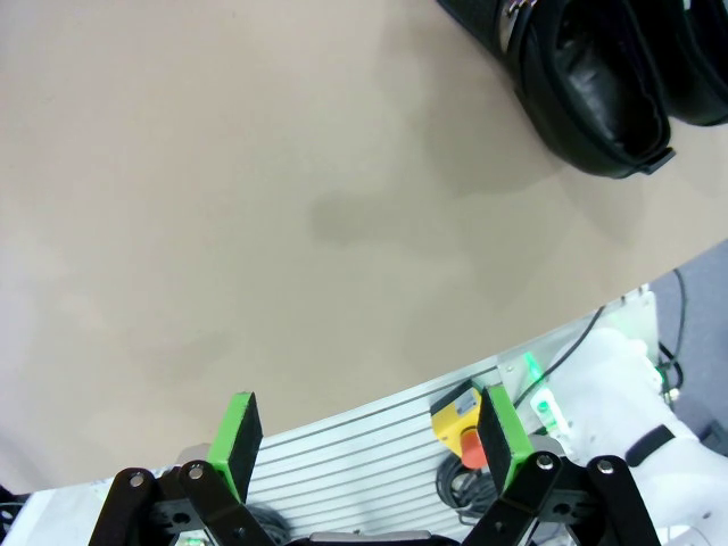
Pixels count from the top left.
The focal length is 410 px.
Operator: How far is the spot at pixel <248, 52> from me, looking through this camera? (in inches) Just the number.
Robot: 9.9
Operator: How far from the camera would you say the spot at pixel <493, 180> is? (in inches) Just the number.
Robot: 11.3
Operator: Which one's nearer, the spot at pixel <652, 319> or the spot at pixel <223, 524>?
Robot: spot at pixel <223, 524>
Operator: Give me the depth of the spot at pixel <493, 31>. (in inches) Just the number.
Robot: 8.0
